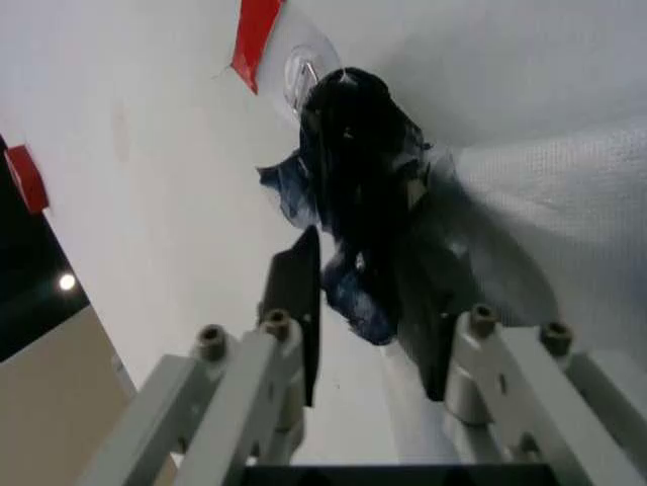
When you look at this photo, can you tell me which of the two, the spot at pixel (x=170, y=27) or the spot at pixel (x=522, y=24), is positioned farther away from the camera that took it? Answer in JSON.

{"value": "spot at pixel (x=170, y=27)"}

When you look at this photo, can you tell me which of the two, the spot at pixel (x=372, y=440) or the spot at pixel (x=437, y=37), is positioned farther away from the camera that took it? Answer in JSON.

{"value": "spot at pixel (x=372, y=440)"}

When you look at this photo, can you tell me which of the two, the spot at pixel (x=126, y=57) or the spot at pixel (x=352, y=49), is positioned farther away from the camera that took it? Answer in JSON.

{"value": "spot at pixel (x=126, y=57)"}

